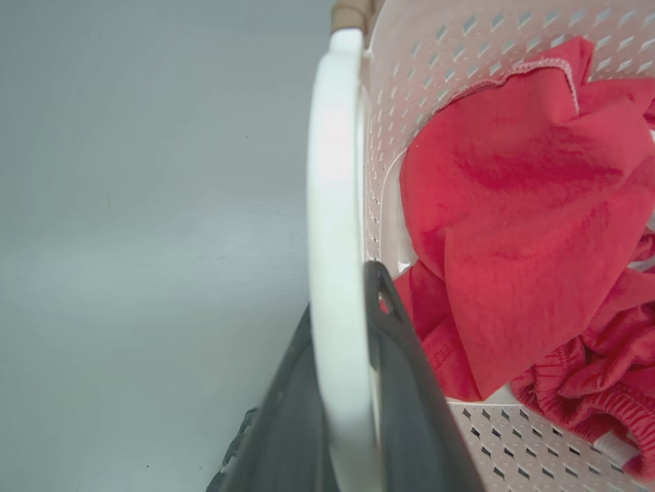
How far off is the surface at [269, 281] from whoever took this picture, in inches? about 13.5 inches
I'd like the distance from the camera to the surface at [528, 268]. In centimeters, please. about 13.9 centimeters
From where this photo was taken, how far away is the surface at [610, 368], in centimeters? about 14.7 centimeters
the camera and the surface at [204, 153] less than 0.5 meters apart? yep
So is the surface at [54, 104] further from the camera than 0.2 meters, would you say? yep
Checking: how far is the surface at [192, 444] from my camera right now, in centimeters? about 34.1 centimeters
